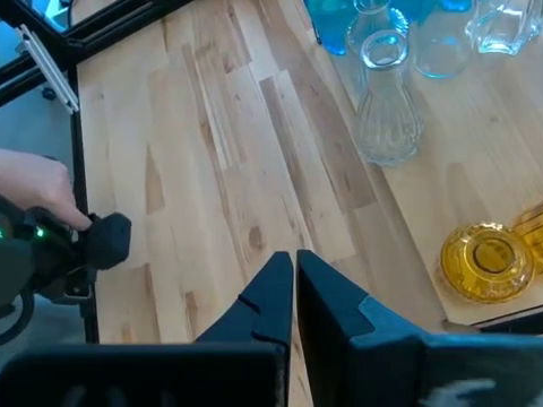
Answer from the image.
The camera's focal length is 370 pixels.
proximity winner point (x=494, y=289) vs point (x=171, y=200) ... point (x=494, y=289)
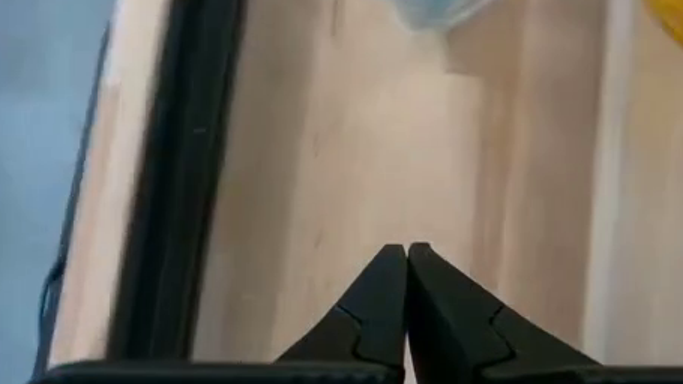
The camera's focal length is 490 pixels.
proximity winner point (x=502, y=381) vs point (x=424, y=158) ... point (x=502, y=381)
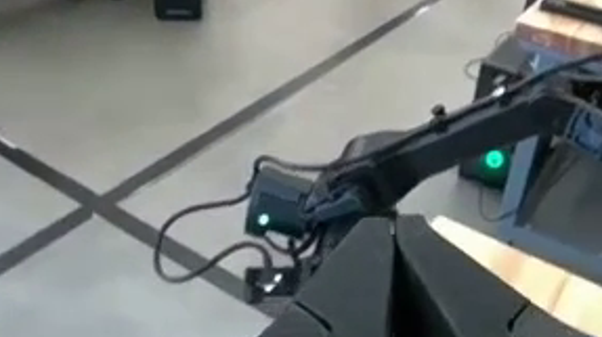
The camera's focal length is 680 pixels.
proximity winner point (x=303, y=130) vs point (x=550, y=93) ... point (x=550, y=93)
